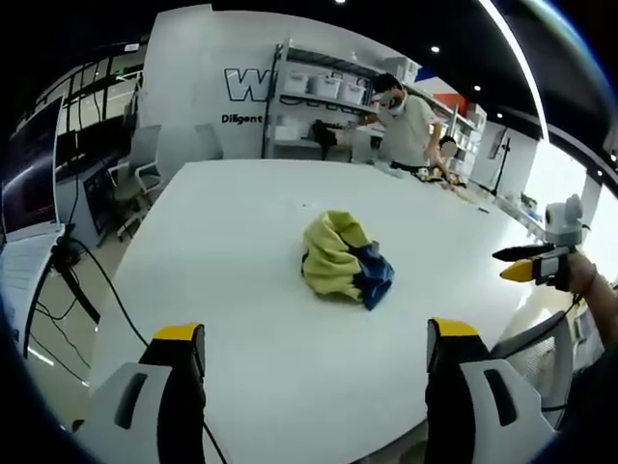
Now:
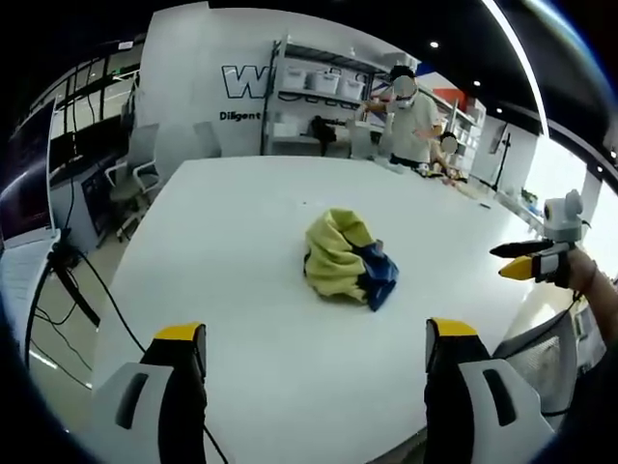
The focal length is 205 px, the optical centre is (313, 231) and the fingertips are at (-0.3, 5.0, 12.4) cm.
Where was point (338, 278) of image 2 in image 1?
[334, 277]
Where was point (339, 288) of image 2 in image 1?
[335, 287]
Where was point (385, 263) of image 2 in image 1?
[381, 264]
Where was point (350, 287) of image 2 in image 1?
[345, 286]
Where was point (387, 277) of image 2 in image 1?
[382, 277]
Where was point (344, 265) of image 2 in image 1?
[340, 264]
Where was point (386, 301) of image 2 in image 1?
[382, 300]
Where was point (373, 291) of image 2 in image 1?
[368, 290]
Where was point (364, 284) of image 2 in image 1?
[360, 283]
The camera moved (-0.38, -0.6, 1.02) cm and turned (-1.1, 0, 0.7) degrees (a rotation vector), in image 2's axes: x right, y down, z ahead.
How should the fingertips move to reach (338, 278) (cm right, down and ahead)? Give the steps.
Same point in image 1: (334, 277)
Lens distortion: small
Corrected for the turn = (334, 277) rotated by (1.1, 0, -0.7) degrees = (334, 273)
Shift in y = 273 - 278 = -5 px, too small to triangulate
Depth ~ 31.6 cm
Right of the camera ~ 3.9 cm
Down from the camera ~ 7.5 cm
Offset = (right, down, depth) - fingertips = (3.9, 7.5, 31.6) - (-0.3, 5.0, 12.4) = (4.2, 2.5, 19.2) cm
Would the fingertips close on that exact spot? no
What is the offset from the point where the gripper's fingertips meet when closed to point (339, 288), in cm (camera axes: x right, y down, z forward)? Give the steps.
Same point in image 1: (335, 287)
Lens distortion: small
Corrected for the turn = (335, 287) rotated by (1.1, 0, -0.7) degrees = (336, 283)
Shift in y = 283 - 288 = -5 px, too small to triangulate
Depth ~ 30.8 cm
Right of the camera ~ 4.0 cm
Down from the camera ~ 8.8 cm
Offset = (right, down, depth) - fingertips = (4.0, 8.8, 30.8) - (-0.3, 5.0, 12.4) = (4.3, 3.8, 18.4) cm
Would the fingertips close on that exact spot? no
